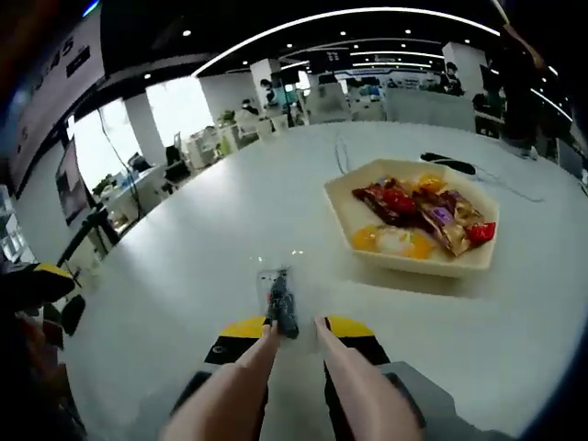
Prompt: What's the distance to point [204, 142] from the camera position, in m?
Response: 3.731

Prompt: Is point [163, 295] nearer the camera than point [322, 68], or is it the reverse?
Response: point [163, 295]

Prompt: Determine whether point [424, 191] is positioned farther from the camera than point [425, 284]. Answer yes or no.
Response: Yes.

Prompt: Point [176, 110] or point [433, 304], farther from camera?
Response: point [176, 110]

